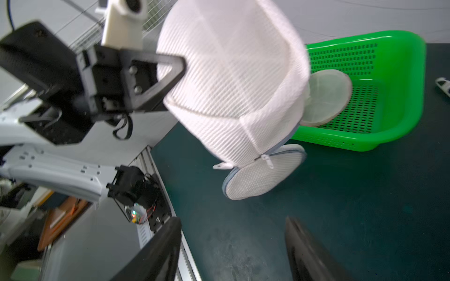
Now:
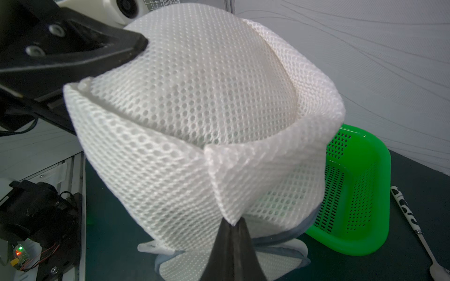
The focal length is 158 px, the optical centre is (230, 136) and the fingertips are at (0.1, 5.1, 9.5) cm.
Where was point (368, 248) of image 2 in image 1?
[404, 129]
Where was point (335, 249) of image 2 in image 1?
[375, 141]
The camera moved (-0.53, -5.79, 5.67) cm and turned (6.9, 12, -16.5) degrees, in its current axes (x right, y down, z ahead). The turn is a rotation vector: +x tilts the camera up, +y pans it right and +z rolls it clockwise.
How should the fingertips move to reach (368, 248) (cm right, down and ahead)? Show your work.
Same point in image 1: (404, 129)
Lens distortion: small, but non-square pixels can throw off triangulation
Depth by eye ~ 21.9 cm
Right of the camera ~ 19.0 cm
Down from the camera ~ 14.6 cm
Offset = (right, down, depth) - fingertips = (19.0, 14.6, 21.9) - (0.1, 5.1, 9.5) = (18.9, 9.5, 12.4) cm
Would the fingertips close on that exact spot? no
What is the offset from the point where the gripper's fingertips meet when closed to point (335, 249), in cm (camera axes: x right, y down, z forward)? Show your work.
Same point in image 1: (375, 141)
Lens distortion: small, but non-square pixels can throw off triangulation
Depth by eye ~ 22.9 cm
Right of the camera ~ 15.2 cm
Down from the camera ~ 15.3 cm
Offset = (right, down, depth) - fingertips = (15.2, 15.3, 22.9) - (0.1, 5.1, 9.5) = (15.1, 10.2, 13.4) cm
Would the fingertips close on that exact spot? no
